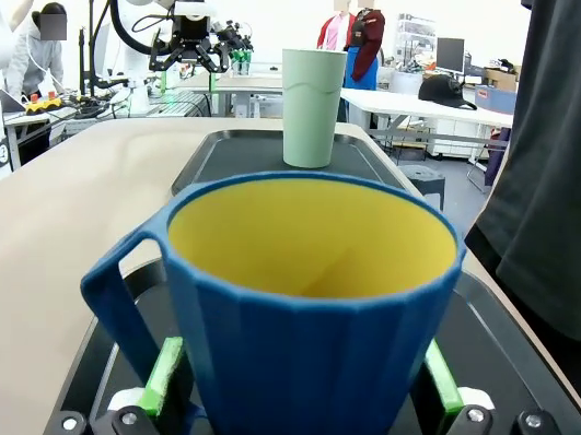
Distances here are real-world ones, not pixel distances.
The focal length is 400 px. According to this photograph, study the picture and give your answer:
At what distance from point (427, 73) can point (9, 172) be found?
12.916ft

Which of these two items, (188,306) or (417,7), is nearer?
(188,306)

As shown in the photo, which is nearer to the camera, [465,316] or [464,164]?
[465,316]

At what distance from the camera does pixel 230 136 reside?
672 millimetres

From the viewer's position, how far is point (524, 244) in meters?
0.32

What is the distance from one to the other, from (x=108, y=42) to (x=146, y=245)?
8.097 feet

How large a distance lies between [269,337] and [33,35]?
2.92m

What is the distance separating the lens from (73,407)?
16.0 centimetres

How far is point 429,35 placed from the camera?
14.250ft

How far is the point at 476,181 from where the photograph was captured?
314.8 centimetres

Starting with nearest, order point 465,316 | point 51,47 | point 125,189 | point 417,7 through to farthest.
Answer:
point 465,316 → point 125,189 → point 51,47 → point 417,7

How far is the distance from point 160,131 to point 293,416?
716mm

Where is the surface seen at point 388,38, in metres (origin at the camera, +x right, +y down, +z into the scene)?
(1.198, -2.234, 4.473)

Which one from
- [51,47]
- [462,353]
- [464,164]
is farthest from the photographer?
[464,164]

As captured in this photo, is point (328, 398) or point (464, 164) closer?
point (328, 398)

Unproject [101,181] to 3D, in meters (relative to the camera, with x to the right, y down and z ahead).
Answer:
(-0.245, -0.047, 0.471)

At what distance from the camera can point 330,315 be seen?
73 mm

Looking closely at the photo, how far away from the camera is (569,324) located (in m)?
0.26

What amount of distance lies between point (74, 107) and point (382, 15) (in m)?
2.77

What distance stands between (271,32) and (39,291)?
4.36 m

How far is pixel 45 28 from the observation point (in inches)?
80.27

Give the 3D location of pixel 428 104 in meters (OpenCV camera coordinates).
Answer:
(0.514, -0.430, 1.386)

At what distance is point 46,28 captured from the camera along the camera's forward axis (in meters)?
2.05
